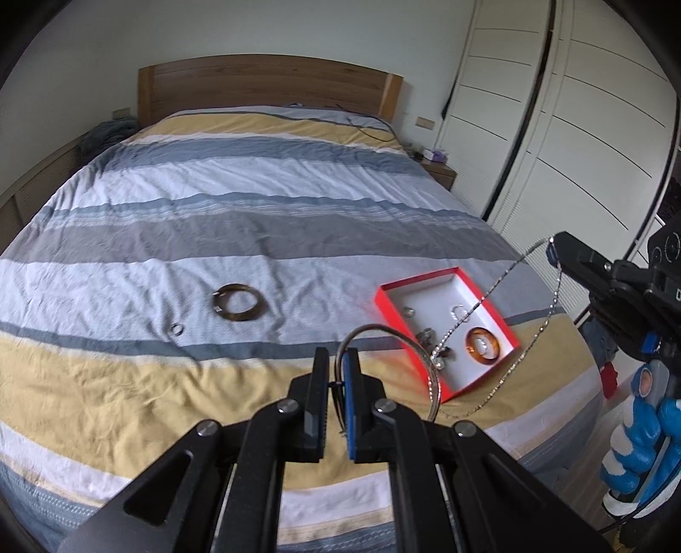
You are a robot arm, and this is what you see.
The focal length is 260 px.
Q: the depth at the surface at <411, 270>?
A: Approximately 50.5 cm
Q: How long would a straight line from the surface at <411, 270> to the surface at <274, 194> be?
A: Approximately 40.1 cm
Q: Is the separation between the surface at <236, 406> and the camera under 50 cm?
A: Yes
